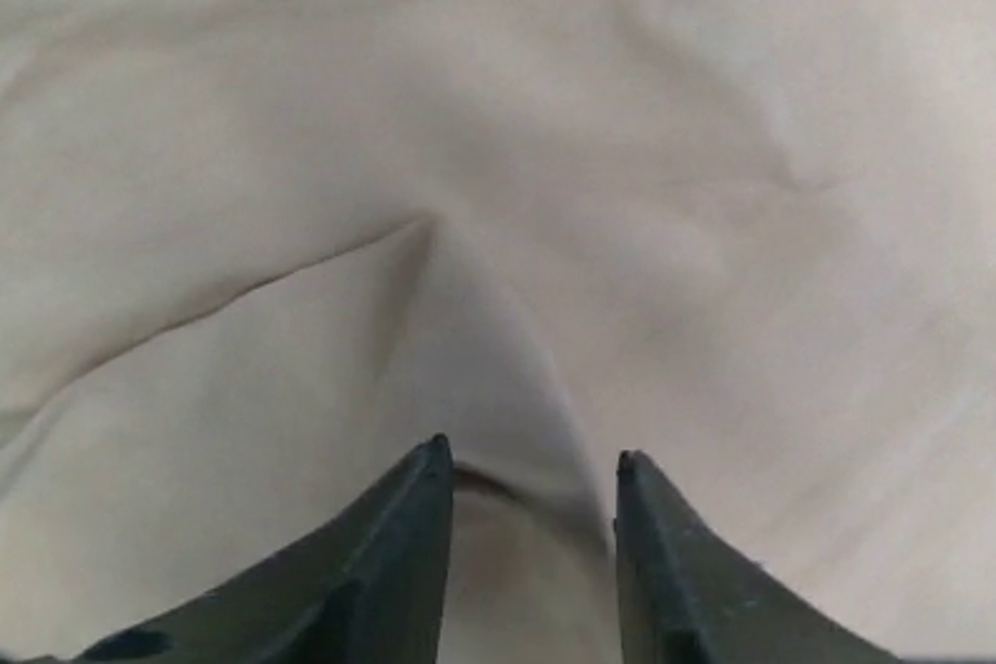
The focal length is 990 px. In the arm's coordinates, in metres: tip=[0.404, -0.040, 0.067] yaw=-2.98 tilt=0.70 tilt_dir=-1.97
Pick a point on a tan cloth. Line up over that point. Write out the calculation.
Tan cloth: pixel (753, 114)
Where the gripper would land: (440, 371)
Offset right in the picture ≈ 0.067 m
Offset up in the picture ≈ 0.048 m
Picture right, in the arm's axes = (cos(yaw), sin(yaw)) = (cos(-2.98), sin(-2.98)) = (-0.987, -0.161)
Picture up, in the arm's axes = (-sin(yaw), cos(yaw)) = (0.161, -0.987)
Move = offset right × picture right + offset up × picture up = 0.067 × (-0.987, -0.161) + 0.048 × (0.161, -0.987) = (-0.058, -0.058) m
Target = tip + move = (0.404, -0.040) + (-0.058, -0.058) = (0.346, -0.098) m
Length of the move = √((-0.058)² + (-0.058)²) = 0.082 m
Already lined up (within 0.02 m)? 0.082 ≥ 0.02, so no
